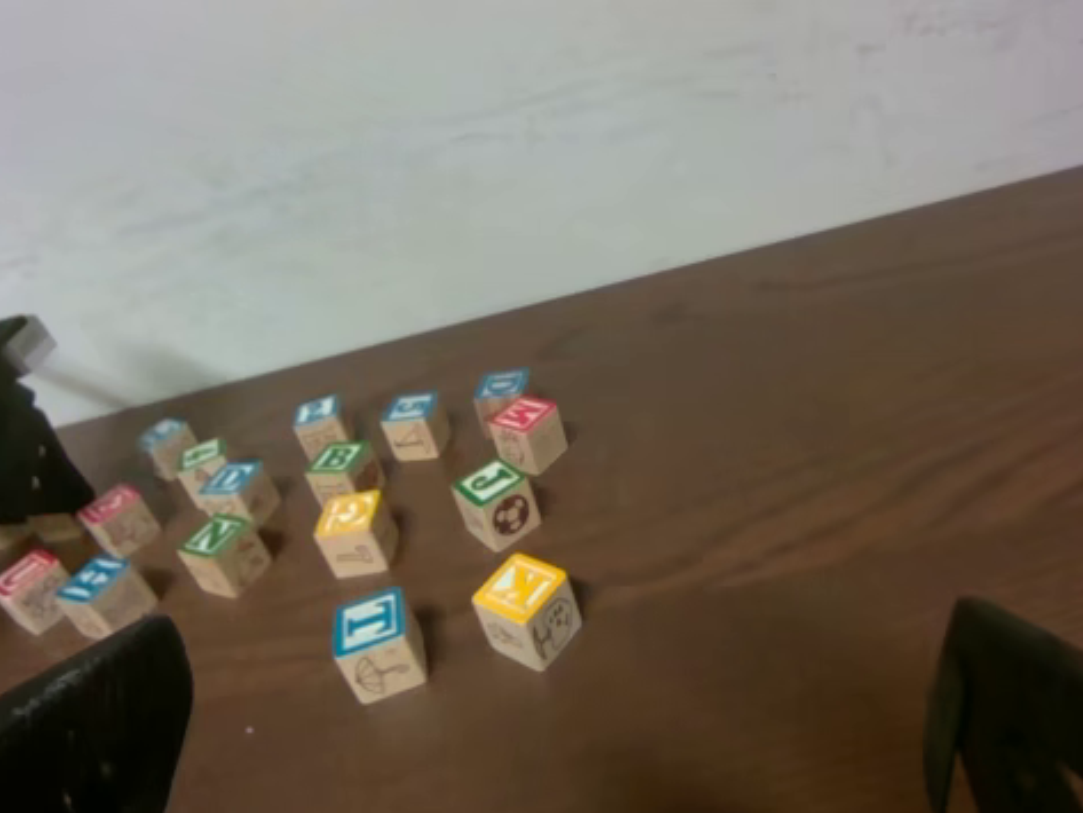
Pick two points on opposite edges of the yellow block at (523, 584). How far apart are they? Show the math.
Real size ≈ 2.8 cm
Opposite edges: (497, 612), (545, 563)
Apparent size = sqrt((545 - 497)^2 + (612 - 563)^2) = 69 px
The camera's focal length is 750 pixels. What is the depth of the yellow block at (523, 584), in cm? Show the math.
Distance = focal length * real size / apparent size = 750 * 2.8 / 69 = 30.4 cm
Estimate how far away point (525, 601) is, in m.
0.293
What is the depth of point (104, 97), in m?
0.524
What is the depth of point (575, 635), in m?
0.313
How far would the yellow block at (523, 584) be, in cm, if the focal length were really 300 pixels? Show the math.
Distance = focal length * real size / apparent size = 300 * 2.8 / 69 = 12.2 cm
